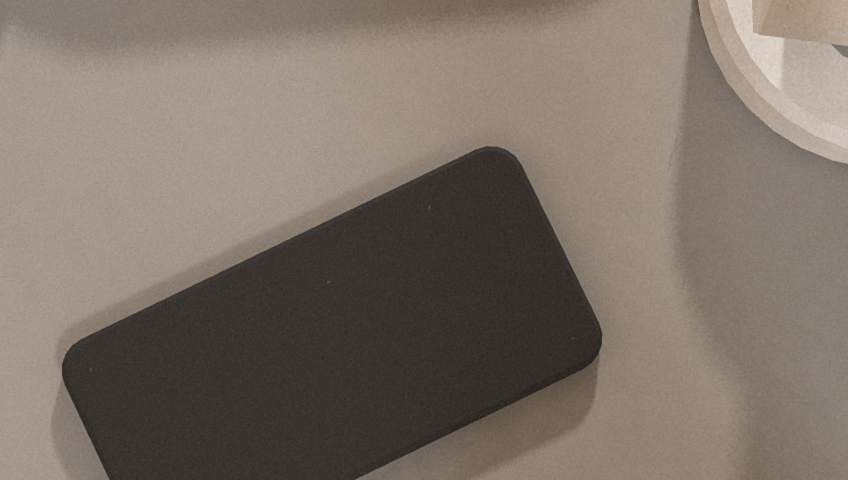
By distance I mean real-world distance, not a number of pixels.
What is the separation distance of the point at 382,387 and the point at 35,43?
0.145 meters

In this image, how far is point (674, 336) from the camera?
810mm

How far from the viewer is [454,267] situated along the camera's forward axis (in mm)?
804

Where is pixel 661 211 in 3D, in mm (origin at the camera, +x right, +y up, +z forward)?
(69, 8, 813)

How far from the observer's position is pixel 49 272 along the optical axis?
812mm

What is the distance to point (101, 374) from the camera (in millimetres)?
801

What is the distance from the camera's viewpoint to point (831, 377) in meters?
0.808

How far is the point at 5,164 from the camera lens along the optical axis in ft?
2.676

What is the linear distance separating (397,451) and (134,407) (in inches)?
3.02

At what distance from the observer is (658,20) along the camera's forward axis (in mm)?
819

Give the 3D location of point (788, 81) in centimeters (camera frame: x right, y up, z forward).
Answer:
(10.2, 4.5, 78.2)

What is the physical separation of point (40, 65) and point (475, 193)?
134 millimetres

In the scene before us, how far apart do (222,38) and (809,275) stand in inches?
7.31

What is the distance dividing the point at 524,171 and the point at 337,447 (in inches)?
3.80

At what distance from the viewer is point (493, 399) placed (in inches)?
31.49

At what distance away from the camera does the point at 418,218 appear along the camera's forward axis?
805mm

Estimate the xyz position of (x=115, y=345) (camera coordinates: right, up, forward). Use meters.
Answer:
(-0.089, -0.030, 0.802)

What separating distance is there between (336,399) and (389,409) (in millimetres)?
16
